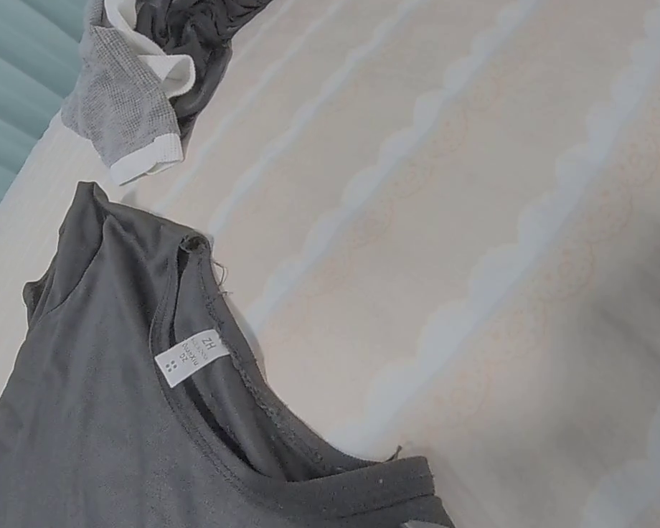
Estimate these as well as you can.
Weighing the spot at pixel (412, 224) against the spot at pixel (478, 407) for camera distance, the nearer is the spot at pixel (478, 407).
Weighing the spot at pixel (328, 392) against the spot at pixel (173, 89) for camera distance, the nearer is the spot at pixel (328, 392).
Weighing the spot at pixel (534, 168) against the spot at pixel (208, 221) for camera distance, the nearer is the spot at pixel (534, 168).
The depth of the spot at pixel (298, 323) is 16.5cm.
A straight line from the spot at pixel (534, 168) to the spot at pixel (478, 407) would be 9.6cm long.
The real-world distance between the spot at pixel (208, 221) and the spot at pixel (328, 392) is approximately 14.4cm.
